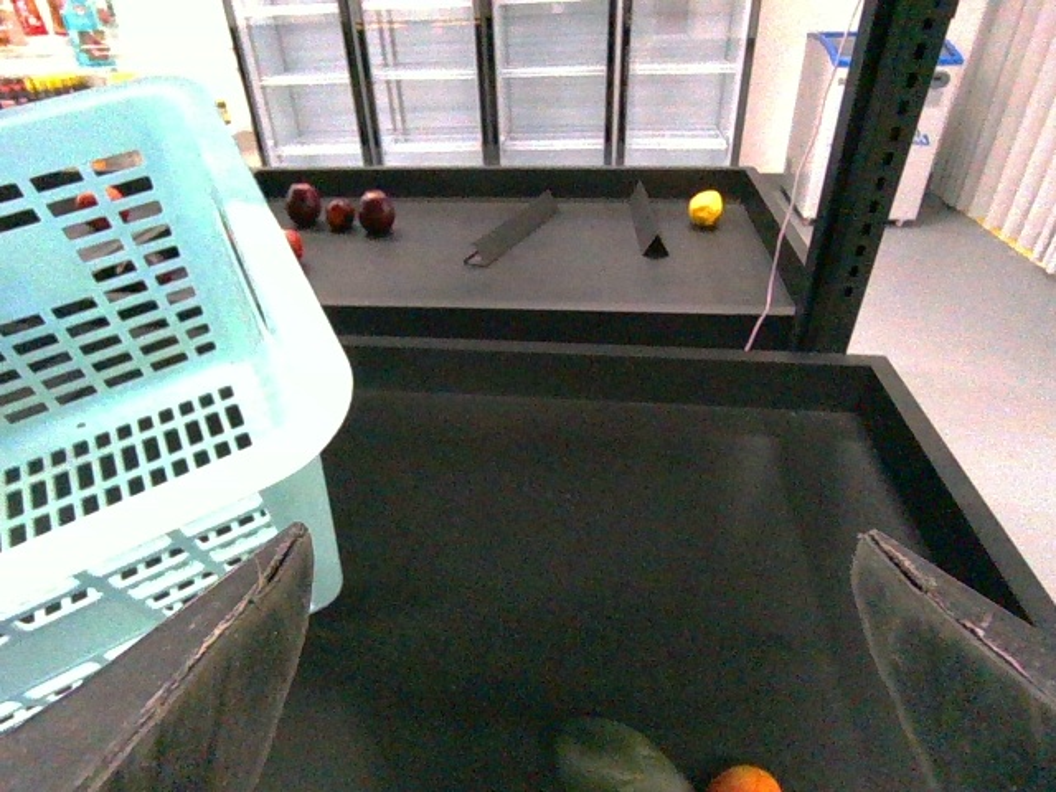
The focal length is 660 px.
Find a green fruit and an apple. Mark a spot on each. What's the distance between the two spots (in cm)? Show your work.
Green fruit: pixel (603, 758), depth ≈ 43.2 cm
Apple: pixel (302, 197), depth ≈ 139.1 cm
Offset in the image plane ≈ 85.6 cm
Depth offset = 139.1 − 43.2 = 95.9 cm
Straight-line distance = √(offset in the image plane² + depth offset²) = √(85.6² + 95.9²) = 128.5 cm
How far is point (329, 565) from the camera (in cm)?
31.4
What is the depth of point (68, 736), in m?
0.060
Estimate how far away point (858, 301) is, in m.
0.791
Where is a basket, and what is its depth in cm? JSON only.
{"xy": [177, 378], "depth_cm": 43.8}
